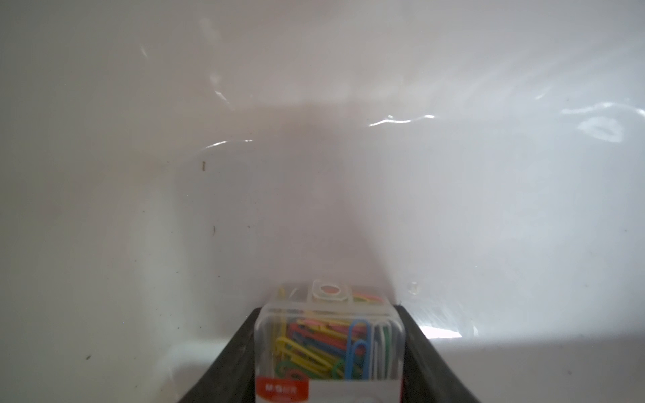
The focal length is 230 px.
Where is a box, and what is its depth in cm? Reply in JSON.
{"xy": [310, 316], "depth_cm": 7.0}
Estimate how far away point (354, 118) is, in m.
0.084
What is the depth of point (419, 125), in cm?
8.4
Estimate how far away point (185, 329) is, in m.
0.098
